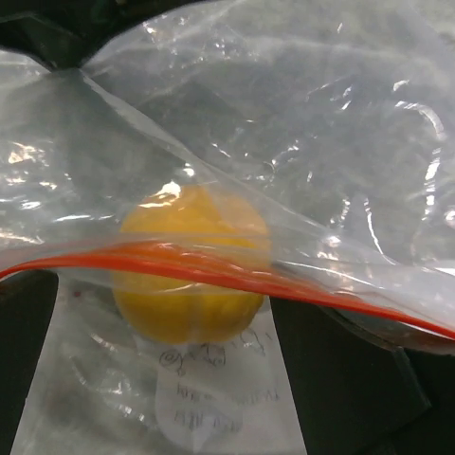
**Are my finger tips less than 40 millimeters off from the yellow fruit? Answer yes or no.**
yes

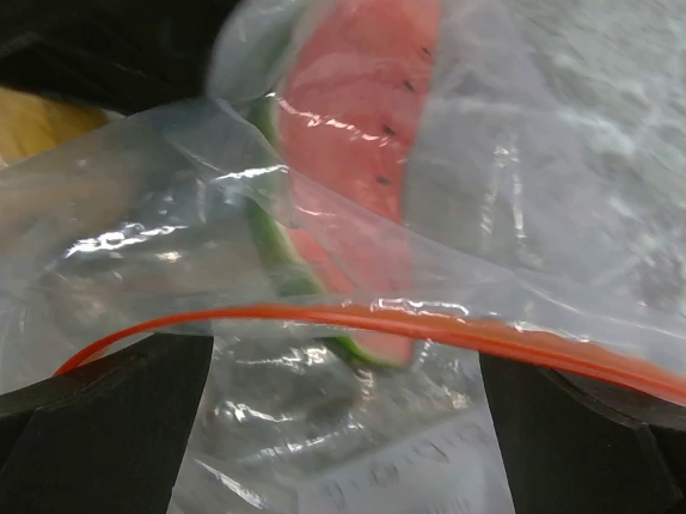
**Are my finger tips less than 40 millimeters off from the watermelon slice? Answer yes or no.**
no

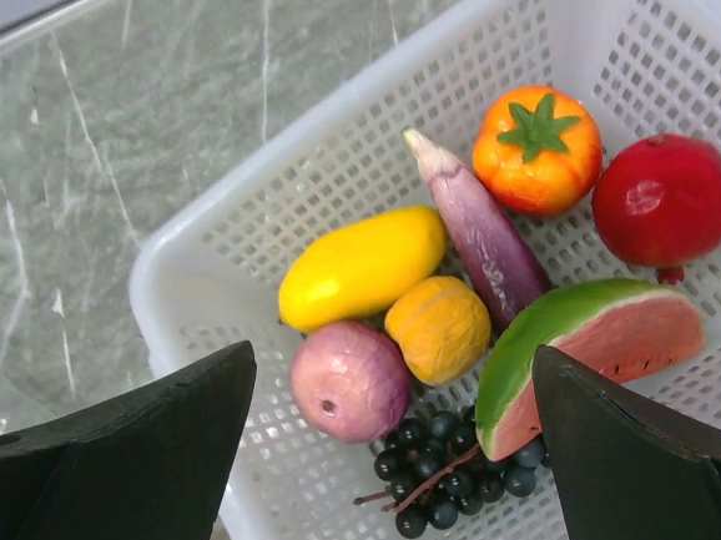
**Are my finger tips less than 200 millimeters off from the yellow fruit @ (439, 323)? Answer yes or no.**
yes

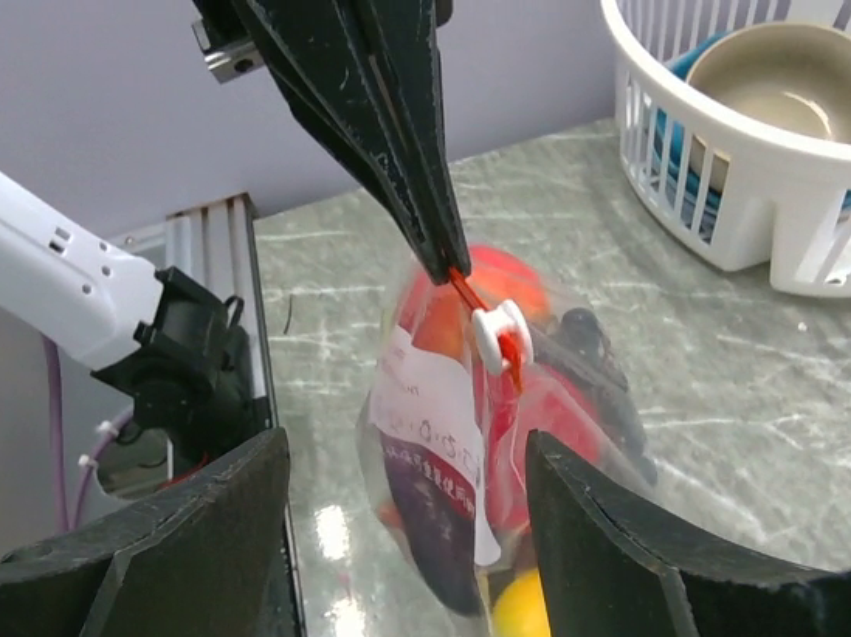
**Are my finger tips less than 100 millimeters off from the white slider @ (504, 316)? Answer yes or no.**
yes

